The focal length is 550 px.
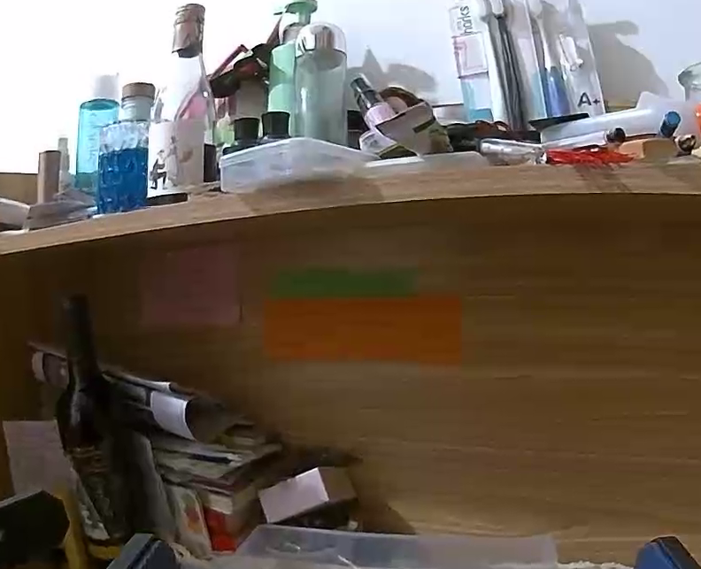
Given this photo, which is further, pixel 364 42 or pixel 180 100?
pixel 364 42

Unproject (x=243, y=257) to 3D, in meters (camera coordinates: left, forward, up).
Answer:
(0.112, 0.571, 0.031)

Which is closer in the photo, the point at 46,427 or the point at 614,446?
the point at 614,446

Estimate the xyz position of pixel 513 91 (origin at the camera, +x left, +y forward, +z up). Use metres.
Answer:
(-0.130, 0.422, 0.165)

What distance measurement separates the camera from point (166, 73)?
0.404 meters

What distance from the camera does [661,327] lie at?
0.417 meters

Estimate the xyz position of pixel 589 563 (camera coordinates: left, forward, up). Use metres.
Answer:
(-0.214, 0.408, -0.245)

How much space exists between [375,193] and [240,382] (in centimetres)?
36.0

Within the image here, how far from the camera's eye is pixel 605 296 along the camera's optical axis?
0.436 m

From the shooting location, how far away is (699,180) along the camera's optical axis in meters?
0.221

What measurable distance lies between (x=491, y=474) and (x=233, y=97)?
43.9cm

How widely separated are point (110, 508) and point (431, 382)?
32.3 centimetres

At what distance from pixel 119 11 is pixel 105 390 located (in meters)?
0.537

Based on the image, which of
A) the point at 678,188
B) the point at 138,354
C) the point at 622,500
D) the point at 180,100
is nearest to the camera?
the point at 678,188

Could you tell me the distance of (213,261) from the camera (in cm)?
58.5

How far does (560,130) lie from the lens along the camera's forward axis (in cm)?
31.3

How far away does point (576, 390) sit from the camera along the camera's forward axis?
44.9cm

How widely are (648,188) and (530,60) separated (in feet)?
0.764

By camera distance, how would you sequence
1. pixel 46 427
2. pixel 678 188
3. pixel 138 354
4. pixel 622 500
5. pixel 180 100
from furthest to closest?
pixel 138 354 > pixel 46 427 > pixel 622 500 > pixel 180 100 > pixel 678 188

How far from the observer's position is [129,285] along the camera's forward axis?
63.5 centimetres

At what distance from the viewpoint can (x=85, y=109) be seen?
50.2cm

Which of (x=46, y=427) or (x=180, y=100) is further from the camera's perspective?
(x=46, y=427)

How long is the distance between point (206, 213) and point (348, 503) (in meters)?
0.338
